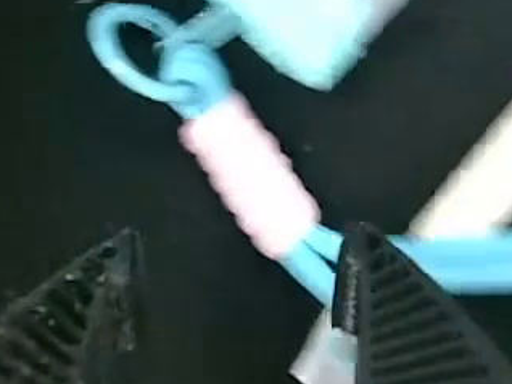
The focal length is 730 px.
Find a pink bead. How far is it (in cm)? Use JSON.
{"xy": [251, 174], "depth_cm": 15.5}
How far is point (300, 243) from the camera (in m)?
0.158
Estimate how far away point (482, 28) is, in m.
0.156
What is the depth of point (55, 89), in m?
0.153
